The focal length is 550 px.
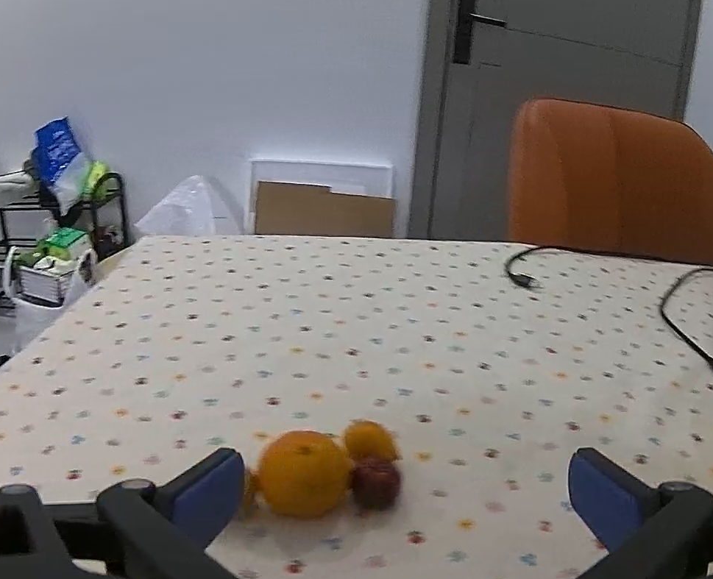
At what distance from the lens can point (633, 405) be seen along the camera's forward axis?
0.313 metres

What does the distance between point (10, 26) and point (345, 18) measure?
1229 mm

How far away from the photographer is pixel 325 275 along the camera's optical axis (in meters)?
0.474

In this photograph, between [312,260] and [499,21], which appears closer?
[312,260]

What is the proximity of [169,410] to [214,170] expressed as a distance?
1541 millimetres

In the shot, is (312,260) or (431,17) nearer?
(312,260)

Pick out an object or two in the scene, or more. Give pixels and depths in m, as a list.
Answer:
- small dark red fruit [377, 482]: 0.236 m
- small orange fruit [371, 441]: 0.260 m
- big orange [305, 472]: 0.225 m
- tabletop [342, 335]: 0.385 m

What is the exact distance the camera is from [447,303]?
435 millimetres

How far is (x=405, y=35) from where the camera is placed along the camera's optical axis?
60.04 inches

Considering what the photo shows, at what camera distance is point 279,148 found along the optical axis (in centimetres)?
169.1

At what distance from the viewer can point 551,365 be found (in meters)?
0.355

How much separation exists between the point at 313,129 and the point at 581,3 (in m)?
0.926

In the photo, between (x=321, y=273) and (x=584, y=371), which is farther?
(x=321, y=273)

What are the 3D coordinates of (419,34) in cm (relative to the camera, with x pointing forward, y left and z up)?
(152.0, -17.2, 77.0)

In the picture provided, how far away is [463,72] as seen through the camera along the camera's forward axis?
1.546 metres

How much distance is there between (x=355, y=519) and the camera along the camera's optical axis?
0.236m

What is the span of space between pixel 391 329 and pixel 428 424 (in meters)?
0.106

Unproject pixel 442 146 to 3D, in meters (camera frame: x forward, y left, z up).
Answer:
(1.646, -0.259, 0.443)
